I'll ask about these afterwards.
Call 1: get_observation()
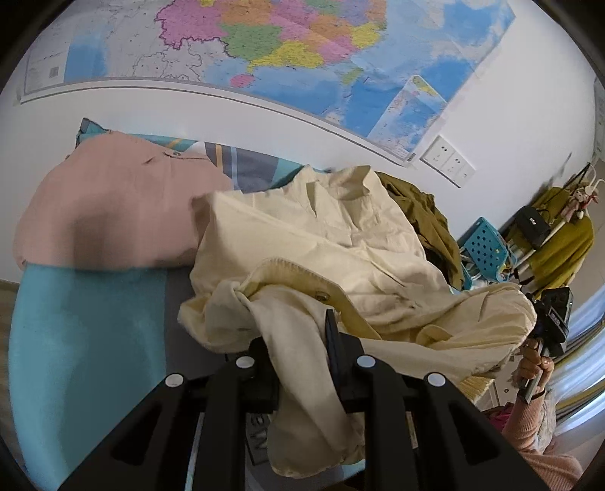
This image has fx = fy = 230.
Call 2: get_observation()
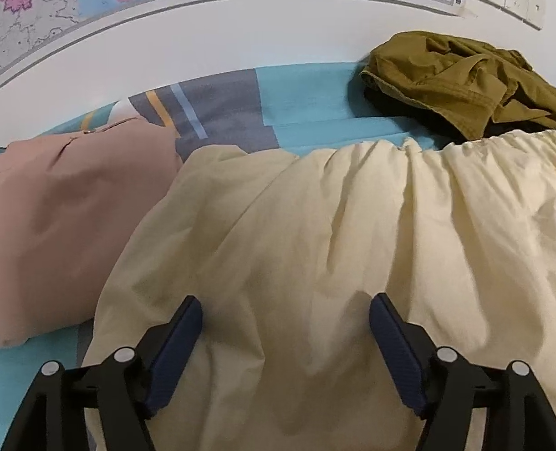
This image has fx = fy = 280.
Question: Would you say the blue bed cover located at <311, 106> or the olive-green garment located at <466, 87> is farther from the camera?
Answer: The blue bed cover.

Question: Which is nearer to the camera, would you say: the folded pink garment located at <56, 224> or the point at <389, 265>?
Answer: The point at <389, 265>.

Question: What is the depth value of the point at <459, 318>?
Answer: Approx. 9.7 cm.

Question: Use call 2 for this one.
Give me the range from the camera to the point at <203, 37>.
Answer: Approx. 24.7 cm.

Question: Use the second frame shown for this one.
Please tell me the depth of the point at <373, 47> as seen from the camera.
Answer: Approx. 29.4 cm.

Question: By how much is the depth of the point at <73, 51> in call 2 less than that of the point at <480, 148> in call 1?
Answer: 28.7 cm.

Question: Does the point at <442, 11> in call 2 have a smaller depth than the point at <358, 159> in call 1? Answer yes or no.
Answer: Yes.

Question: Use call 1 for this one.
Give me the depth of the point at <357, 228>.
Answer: Approx. 41.7 cm.

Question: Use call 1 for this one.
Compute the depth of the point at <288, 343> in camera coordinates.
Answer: Approx. 8.6 cm.

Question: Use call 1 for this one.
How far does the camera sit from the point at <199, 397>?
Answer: Approx. 6.4 cm.

